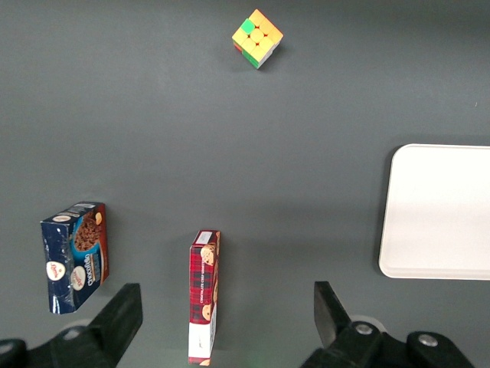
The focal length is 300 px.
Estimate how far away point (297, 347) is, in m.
0.635
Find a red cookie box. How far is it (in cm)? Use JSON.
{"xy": [204, 295], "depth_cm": 50.9}
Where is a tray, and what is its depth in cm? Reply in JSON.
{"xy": [440, 211], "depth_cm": 57.1}
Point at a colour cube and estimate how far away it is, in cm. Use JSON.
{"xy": [257, 37], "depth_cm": 45.8}
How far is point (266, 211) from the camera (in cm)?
57.2
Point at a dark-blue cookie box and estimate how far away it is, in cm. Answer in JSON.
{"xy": [75, 257], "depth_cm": 48.9}
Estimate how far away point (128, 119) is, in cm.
53.5
